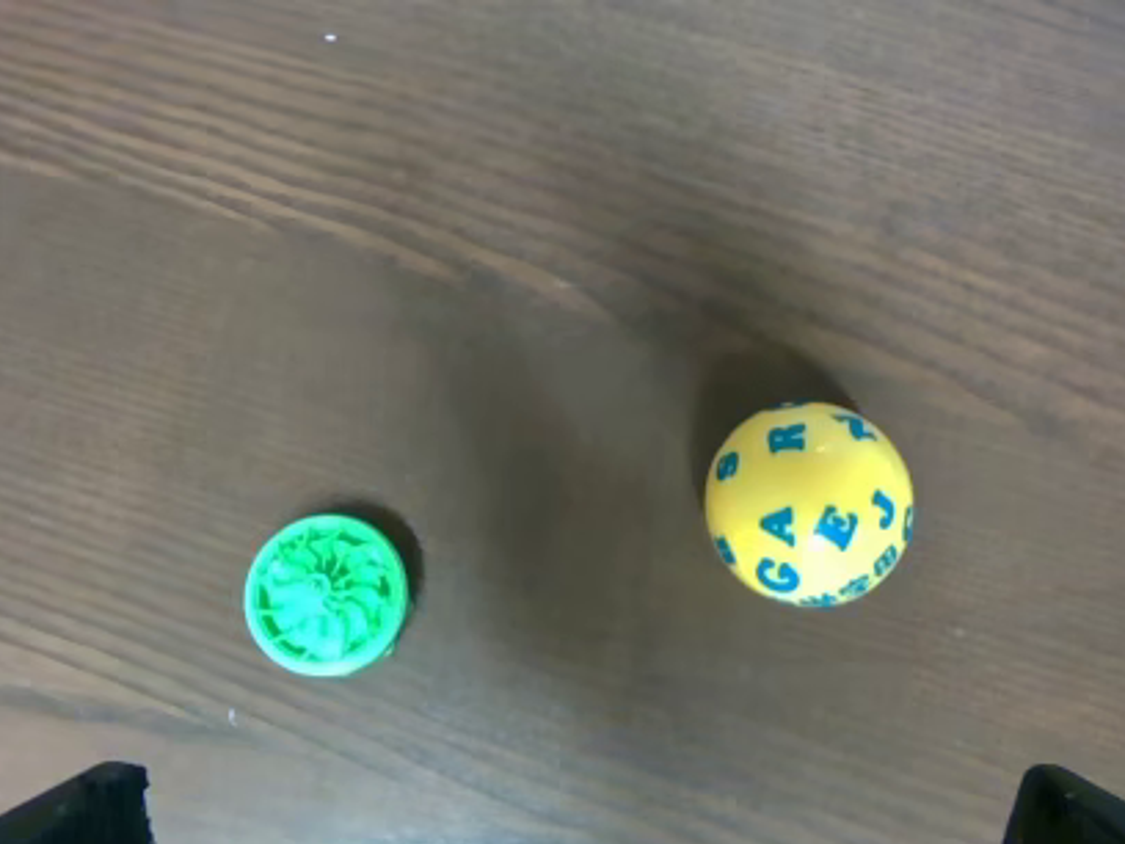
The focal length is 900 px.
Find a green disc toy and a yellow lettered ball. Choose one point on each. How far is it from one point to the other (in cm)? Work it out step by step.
Green disc toy: pixel (323, 602), depth ≈ 28.6 cm
Yellow lettered ball: pixel (809, 473), depth ≈ 26.3 cm
Gap across the image ≈ 15.4 cm
Depth gap = 28.6 − 26.3 = 2.3 cm
Straight-line distance = √(gap across the image² + depth gap²) = √(15.4² + 2.3²) = 15.6 cm
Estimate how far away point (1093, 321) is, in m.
0.349
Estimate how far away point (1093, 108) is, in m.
0.373
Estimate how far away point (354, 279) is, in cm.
34.1
